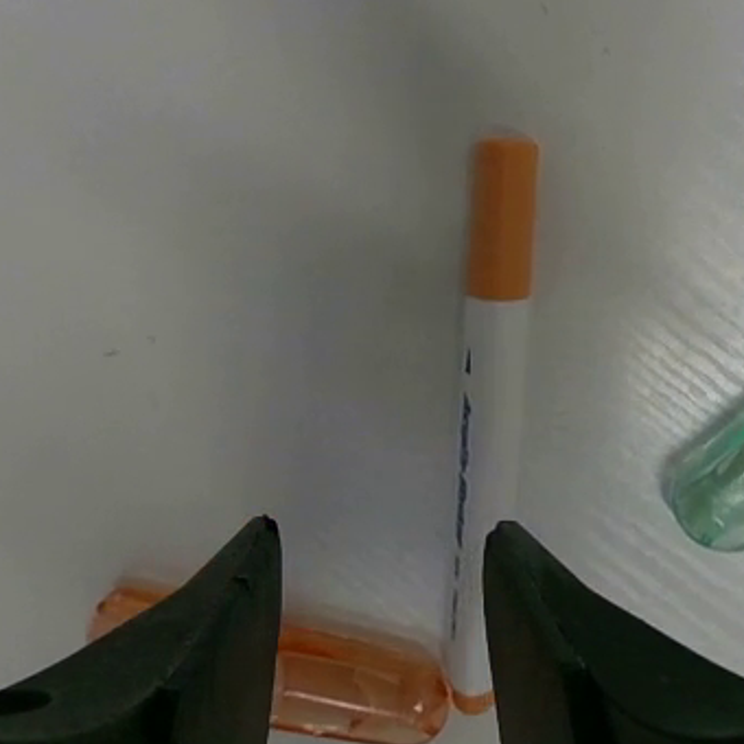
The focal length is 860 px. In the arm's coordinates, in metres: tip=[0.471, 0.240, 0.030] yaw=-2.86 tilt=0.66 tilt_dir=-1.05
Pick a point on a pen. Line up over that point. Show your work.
Pen: at (506, 160)
Going straight down, the gripper lands at: (419, 470)
Offset right in the image ≈ 0.018 m
Offset up in the image ≈ 0.065 m
Image right, in the arm's axes = (cos(yaw), sin(yaw)) = (cos(-2.86), sin(-2.86)) = (-0.961, -0.278)
Image up, in the arm's axes = (-sin(yaw), cos(yaw)) = (0.278, -0.961)
Move = offset right × image right + offset up × image up = 0.018 × (-0.961, -0.278) + 0.065 × (0.278, -0.961) = (0.001, -0.067) m
Target = tip + move = (0.471, 0.240) + (0.001, -0.067) = (0.472, 0.173) m
Distance to move = √(0.001² + (-0.067)²) = 0.067 m
Already lined up (within 0.02 m)? 0.067 ≥ 0.02, so no
